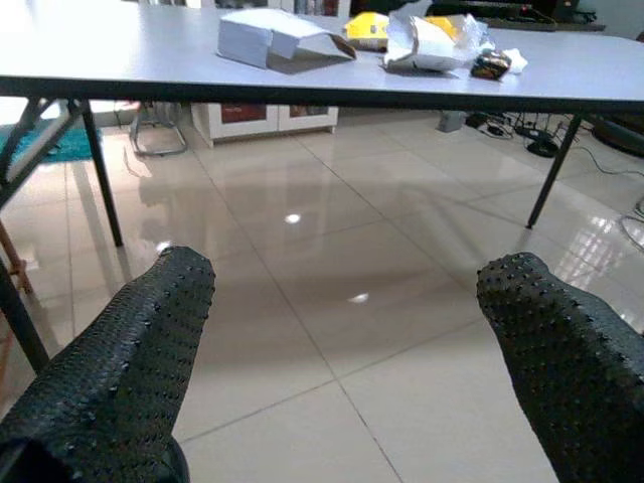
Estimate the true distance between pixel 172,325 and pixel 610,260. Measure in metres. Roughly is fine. approximately 1.69 meters
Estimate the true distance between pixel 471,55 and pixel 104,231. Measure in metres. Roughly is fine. approximately 1.19 meters
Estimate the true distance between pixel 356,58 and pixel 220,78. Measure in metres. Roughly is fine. approximately 0.25 meters
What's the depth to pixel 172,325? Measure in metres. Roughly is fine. approximately 0.08 meters
